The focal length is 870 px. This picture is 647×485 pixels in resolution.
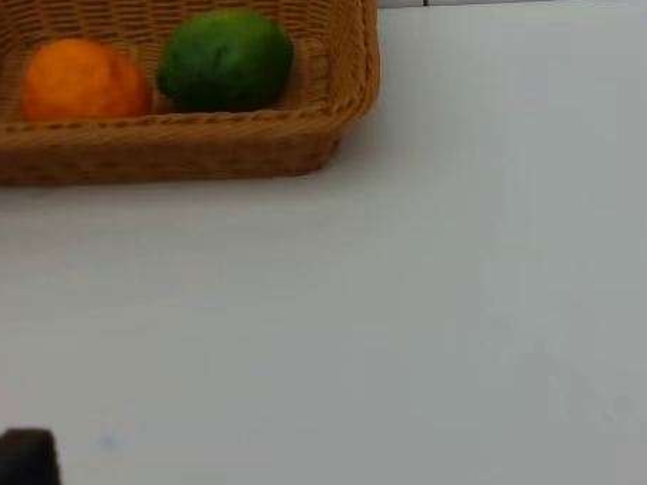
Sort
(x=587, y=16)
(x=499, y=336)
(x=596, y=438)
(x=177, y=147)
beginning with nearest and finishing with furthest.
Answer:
(x=596, y=438) → (x=499, y=336) → (x=177, y=147) → (x=587, y=16)

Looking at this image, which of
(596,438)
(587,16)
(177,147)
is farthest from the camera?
(587,16)

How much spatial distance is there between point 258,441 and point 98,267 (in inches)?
6.06

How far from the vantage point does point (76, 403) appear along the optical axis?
1.479ft

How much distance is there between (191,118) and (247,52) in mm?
75

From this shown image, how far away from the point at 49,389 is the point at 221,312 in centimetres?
9.5

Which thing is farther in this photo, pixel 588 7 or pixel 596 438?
pixel 588 7

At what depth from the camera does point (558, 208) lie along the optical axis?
522mm

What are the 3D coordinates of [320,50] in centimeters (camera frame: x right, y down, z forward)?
(-0.2, -14.0, 64.0)

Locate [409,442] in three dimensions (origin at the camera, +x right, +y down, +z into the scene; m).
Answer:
(0.042, 0.097, 0.422)

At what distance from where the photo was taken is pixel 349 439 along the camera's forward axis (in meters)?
0.426

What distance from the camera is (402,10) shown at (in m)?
0.678

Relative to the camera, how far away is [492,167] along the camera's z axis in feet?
1.810

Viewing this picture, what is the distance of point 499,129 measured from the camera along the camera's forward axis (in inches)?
22.68

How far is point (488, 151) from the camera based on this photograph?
562 mm

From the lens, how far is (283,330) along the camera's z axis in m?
0.473

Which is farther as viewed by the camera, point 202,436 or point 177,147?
point 177,147

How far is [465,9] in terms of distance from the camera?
0.674 meters

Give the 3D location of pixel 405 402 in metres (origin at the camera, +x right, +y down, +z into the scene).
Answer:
(0.041, 0.080, 0.438)

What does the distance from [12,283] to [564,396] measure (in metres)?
0.311

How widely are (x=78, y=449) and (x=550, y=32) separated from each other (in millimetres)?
441

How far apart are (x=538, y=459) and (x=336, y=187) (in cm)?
21.6

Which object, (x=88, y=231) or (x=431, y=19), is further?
(x=431, y=19)
